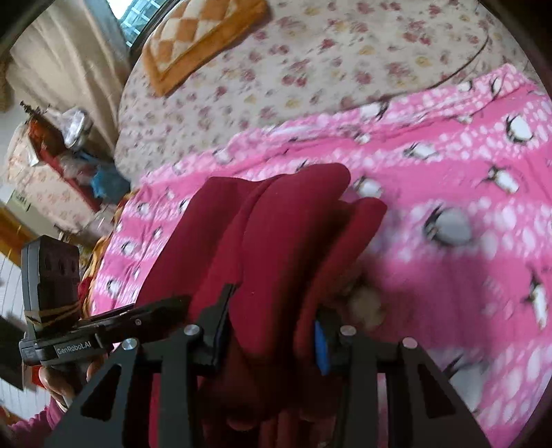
Q: What's the camera's distance to the spot at pixel column 269, row 348? I need it in cm.
A: 8.0
Q: Can you tell if the spot at pixel column 330, row 225 is more than 8 cm away from the camera?
A: Yes.
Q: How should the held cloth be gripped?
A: Firmly, by a bunched fold
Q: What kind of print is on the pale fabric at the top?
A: Floral
Q: Tell me the distance from the camera to the floral bedsheet at pixel column 311, row 69. I need it in cm.
A: 29.1
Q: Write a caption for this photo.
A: A black gripper holds up a dark red cloth over a bed with patterned fabrics.
